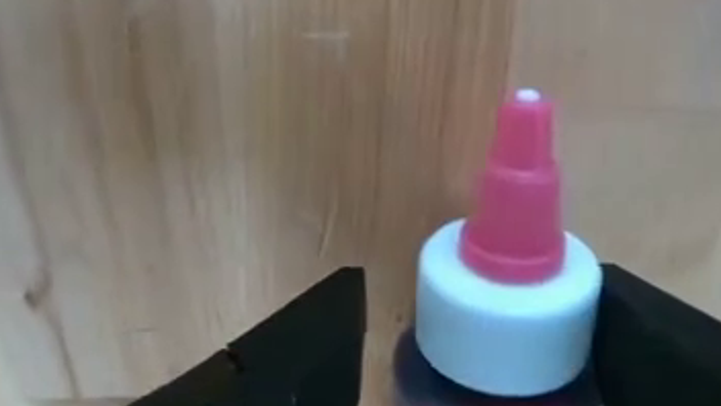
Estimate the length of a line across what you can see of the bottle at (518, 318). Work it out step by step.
Real span ≈ 2.6 cm
Endpoints: (417, 317), (595, 319)
Span in the image = √((595 - 417)² + (319 - 317)²) = 178 px
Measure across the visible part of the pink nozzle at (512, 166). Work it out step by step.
Real span ≈ 2.5 cm
Endpoints: (512, 99), (512, 281)
Span in the image = 281 - 99 = 182 px
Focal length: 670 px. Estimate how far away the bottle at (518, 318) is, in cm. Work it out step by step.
Distance from the camera = focal length × real span / span in the image = 670 × 2.6 / 178 = 9.8 cm
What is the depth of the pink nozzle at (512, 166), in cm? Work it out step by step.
Distance from the camera = focal length × real span / span in the image = 670 × 2.5 / 182 = 9.2 cm
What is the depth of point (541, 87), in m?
0.105
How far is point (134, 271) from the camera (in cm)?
11.4
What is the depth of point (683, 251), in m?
0.124
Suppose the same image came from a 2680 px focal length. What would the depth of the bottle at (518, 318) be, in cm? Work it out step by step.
Distance from the camera = focal length × real span / span in the image = 2680 × 2.6 / 178 = 39.1 cm
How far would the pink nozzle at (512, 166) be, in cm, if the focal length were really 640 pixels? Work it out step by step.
Distance from the camera = focal length × real span / span in the image = 640 × 2.5 / 182 = 8.8 cm
